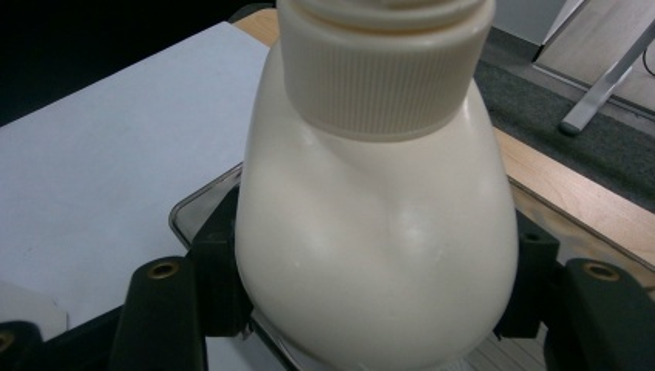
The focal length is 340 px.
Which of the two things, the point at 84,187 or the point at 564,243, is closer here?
the point at 564,243

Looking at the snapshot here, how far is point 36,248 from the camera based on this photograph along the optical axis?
25.0 cm

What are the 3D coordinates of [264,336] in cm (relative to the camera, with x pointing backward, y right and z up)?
(-14.2, -2.6, -6.4)

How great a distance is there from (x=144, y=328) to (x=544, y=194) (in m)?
0.329

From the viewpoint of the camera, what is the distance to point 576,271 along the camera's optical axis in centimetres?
6.6

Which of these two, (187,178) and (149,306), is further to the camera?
(187,178)

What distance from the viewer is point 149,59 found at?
38.0 centimetres

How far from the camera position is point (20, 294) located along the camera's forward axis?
194mm

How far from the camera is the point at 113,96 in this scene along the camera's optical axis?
1.133ft

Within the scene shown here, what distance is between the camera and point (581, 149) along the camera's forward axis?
1.119m

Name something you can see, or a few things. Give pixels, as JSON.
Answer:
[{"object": "ribbed collar", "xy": [385, 73]}]

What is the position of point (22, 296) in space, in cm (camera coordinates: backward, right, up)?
(-19.4, -17.7, -6.4)

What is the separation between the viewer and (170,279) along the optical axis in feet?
0.212

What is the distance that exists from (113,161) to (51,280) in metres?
0.108

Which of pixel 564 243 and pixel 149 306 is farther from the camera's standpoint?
pixel 564 243

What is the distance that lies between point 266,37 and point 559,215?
375 millimetres

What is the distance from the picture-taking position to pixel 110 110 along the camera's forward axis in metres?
0.334

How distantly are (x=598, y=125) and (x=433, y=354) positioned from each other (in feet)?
4.850
